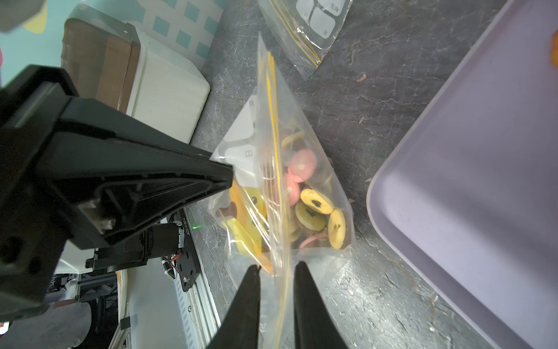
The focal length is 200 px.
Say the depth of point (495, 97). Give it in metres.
about 0.127 metres

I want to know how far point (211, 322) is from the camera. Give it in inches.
about 12.9 inches

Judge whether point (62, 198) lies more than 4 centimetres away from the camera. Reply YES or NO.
YES

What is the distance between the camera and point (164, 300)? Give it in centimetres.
about 47.1 centimetres

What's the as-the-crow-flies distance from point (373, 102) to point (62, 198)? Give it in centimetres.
about 21.9 centimetres

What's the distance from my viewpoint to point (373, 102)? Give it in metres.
about 0.183 metres

